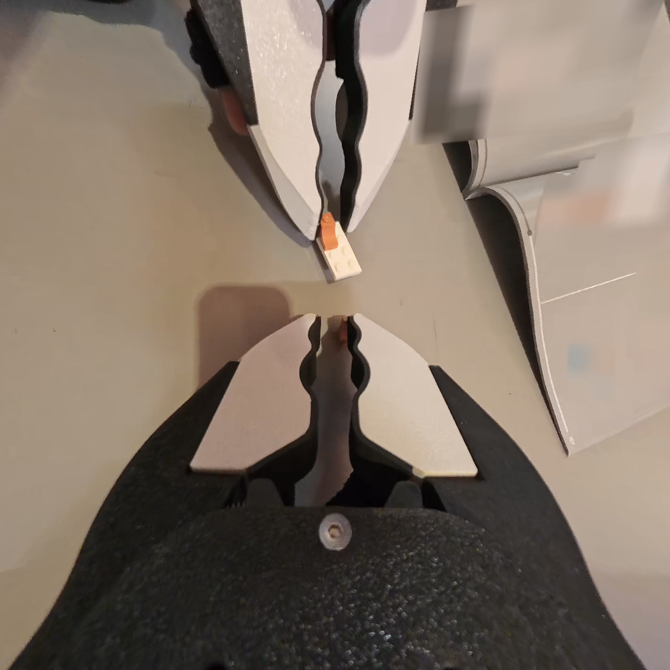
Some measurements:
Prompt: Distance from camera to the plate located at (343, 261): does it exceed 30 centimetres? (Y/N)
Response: N

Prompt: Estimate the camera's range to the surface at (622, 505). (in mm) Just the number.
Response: 175

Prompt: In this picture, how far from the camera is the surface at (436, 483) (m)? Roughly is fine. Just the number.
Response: 0.06

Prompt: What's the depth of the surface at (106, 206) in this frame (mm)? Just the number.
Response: 149

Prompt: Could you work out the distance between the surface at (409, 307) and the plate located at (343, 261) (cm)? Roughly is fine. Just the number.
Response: 5

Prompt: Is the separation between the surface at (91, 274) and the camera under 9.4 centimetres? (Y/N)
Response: N

